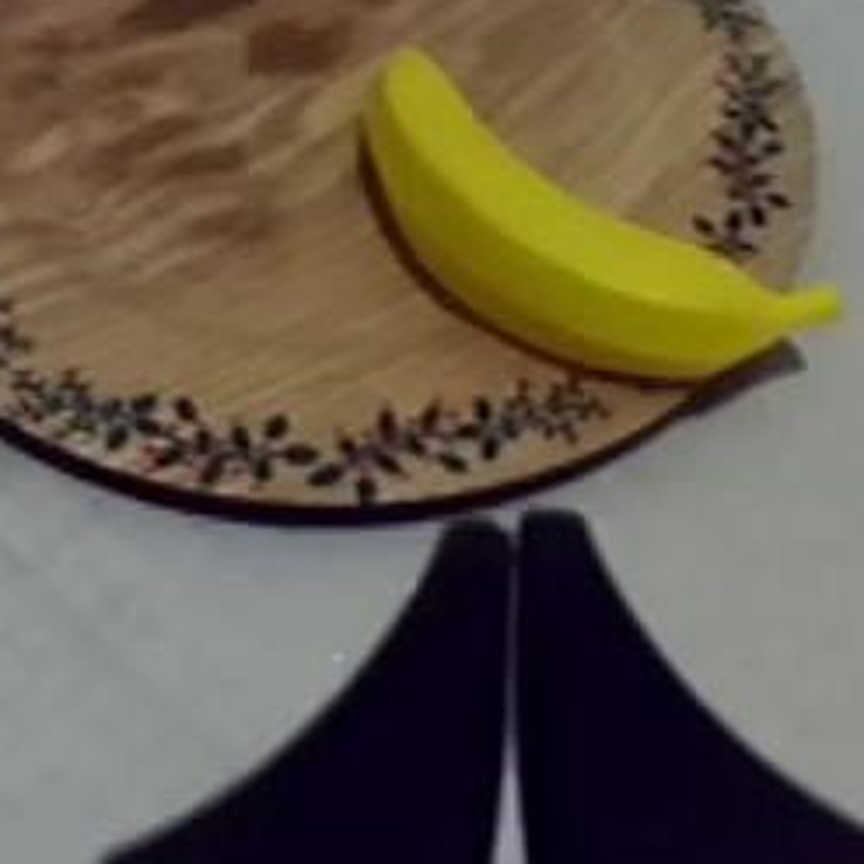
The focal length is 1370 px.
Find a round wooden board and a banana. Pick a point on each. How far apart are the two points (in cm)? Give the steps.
Round wooden board: at (131, 15), depth: about 40.4 cm
Banana: at (606, 292), depth: about 32.6 cm
Offset in the image plane: about 16.7 cm
Depth offset = 40.4 - 32.6 = 7.8 cm
Straight-line distance = sqrt(offset in the image plane^2 + depth offset^2) = sqrt(16.7^2 + 7.8^2) = 18.4 cm
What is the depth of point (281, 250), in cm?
35.7
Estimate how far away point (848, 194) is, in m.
0.42
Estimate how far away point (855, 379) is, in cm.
37.4
